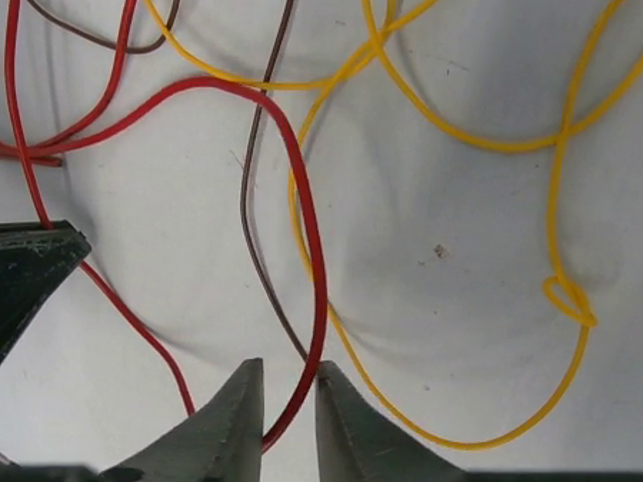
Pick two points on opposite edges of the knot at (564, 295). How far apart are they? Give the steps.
Actual size ≈ 1.4 cm
Opposite edges: (545, 282), (594, 314)
Apparent size = √((594 - 545)² + (314 - 282)²) = 59 px
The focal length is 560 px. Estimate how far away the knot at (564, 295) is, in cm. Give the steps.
Depth = focal length × actual size / apparent size = 560 × 1.4 / 59 = 13.3 cm
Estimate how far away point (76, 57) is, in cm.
20.4
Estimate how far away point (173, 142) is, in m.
0.195
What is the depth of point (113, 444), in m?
0.301
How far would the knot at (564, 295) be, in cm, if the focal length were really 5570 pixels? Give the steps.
Depth = focal length × actual size / apparent size = 5570 × 1.4 / 59 = 132.2 cm
